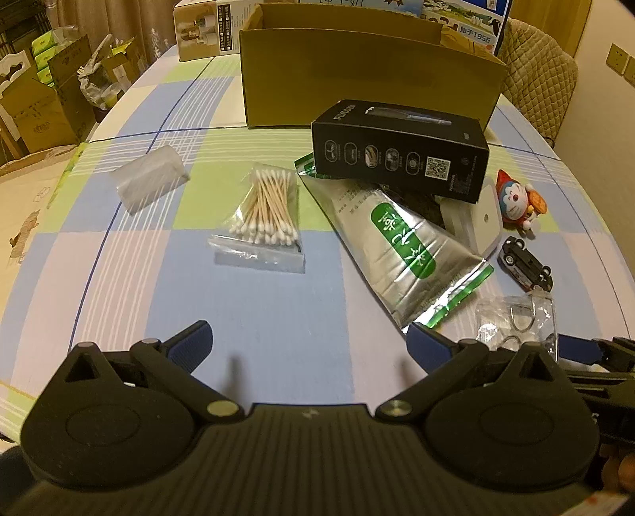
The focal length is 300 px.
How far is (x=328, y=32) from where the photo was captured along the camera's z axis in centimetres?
24.2

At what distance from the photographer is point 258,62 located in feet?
0.881

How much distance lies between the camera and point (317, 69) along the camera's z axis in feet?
0.922

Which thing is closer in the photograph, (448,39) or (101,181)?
(101,181)

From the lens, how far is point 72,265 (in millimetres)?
217

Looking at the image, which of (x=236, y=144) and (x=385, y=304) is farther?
(x=236, y=144)

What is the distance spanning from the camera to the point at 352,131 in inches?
7.73

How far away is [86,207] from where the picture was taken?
0.844 feet

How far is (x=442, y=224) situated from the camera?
0.784 feet

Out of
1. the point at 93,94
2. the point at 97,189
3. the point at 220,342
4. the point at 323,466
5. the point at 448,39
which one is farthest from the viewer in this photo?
the point at 93,94

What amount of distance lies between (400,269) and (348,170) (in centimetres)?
8.4

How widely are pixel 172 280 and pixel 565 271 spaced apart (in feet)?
1.335

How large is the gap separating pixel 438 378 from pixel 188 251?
0.717 feet

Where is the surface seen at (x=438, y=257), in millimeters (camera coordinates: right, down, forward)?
(92, 2, 201)

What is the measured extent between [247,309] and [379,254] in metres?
0.105

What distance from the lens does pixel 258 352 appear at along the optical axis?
194 millimetres

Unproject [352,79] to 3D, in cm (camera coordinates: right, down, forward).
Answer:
(4.7, -19.9, 29.3)

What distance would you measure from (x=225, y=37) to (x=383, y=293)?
0.585 meters

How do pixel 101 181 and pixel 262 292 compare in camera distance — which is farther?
pixel 101 181

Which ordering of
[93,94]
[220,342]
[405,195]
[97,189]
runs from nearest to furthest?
[220,342], [405,195], [97,189], [93,94]

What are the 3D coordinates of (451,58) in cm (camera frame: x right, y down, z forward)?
(16.4, -23.1, 26.3)

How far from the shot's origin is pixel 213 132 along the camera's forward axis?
336mm

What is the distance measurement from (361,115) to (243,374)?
0.207 meters
